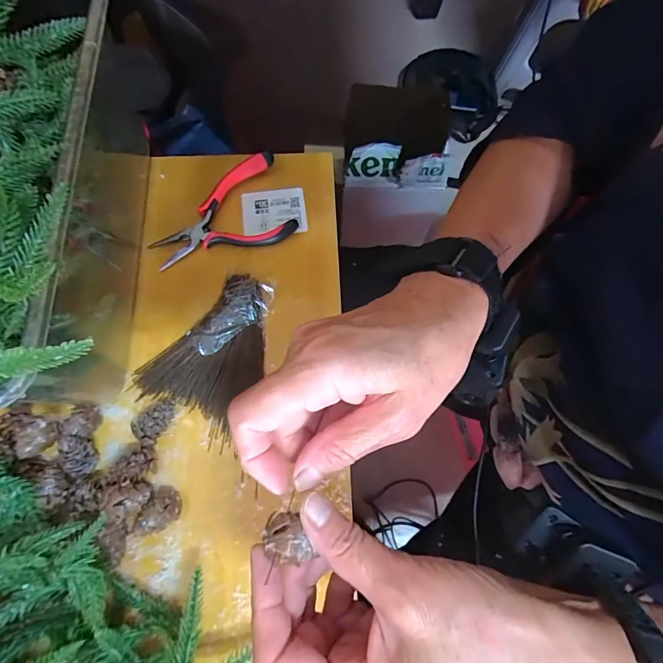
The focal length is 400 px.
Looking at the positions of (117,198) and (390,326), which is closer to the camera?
(390,326)

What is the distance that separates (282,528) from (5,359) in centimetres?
14.1

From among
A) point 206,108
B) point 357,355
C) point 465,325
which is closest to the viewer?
point 357,355

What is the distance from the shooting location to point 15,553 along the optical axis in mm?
219

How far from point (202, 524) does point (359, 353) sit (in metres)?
0.208

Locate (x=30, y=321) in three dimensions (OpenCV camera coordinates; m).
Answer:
(-0.144, -0.005, 0.185)

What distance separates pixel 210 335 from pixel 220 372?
0.032 m

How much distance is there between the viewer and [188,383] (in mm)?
316

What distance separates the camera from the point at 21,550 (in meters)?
0.220

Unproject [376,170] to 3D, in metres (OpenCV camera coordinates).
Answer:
(0.077, -0.278, 0.674)

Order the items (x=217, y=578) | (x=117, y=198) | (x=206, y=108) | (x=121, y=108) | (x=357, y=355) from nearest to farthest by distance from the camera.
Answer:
(x=357, y=355), (x=217, y=578), (x=117, y=198), (x=121, y=108), (x=206, y=108)

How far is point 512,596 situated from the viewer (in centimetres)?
16.6

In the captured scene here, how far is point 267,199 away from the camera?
1.230 ft

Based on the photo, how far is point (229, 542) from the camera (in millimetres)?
287

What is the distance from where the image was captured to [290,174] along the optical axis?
0.387 meters

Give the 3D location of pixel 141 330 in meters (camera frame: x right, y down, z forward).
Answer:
(-0.161, -0.002, 0.332)

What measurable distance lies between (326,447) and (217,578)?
17.3 cm

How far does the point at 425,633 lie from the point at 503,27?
1.380 metres

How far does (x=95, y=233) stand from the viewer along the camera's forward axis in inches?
13.25

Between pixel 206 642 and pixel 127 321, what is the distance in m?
0.242

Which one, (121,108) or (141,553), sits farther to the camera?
(121,108)

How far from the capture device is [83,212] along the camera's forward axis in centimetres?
33.3

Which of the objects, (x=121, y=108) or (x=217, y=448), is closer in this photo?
(x=217, y=448)
